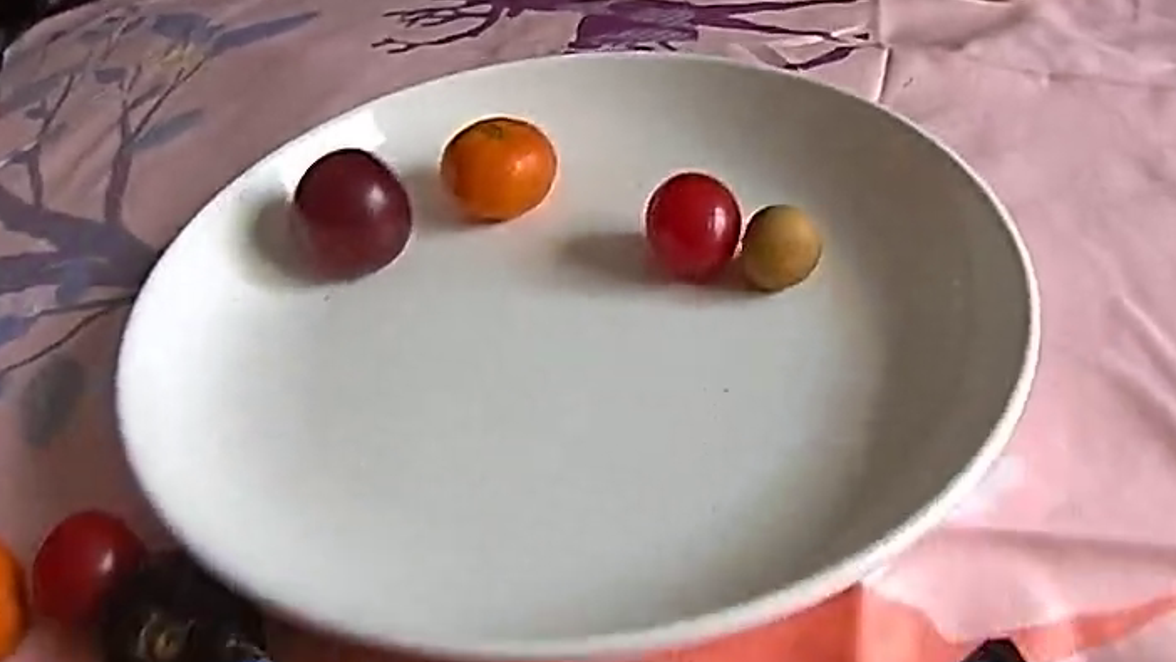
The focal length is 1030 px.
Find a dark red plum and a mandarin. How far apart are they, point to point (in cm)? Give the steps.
Dark red plum: pixel (350, 212), depth ~ 31.1 cm
Mandarin: pixel (496, 166), depth ~ 33.0 cm
Gap across the image ~ 4.7 cm
Depth gap = 33.0 - 31.1 = 1.9 cm
Straight-line distance = sqrt(gap across the image**2 + depth gap**2) = sqrt(4.7**2 + 1.9**2) = 5.1 cm
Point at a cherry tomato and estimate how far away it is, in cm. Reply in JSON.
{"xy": [691, 225], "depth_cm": 30.3}
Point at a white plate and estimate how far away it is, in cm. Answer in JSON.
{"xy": [573, 466], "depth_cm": 26.5}
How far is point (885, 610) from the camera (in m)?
0.229
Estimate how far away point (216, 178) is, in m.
0.395
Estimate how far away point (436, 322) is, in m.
0.311
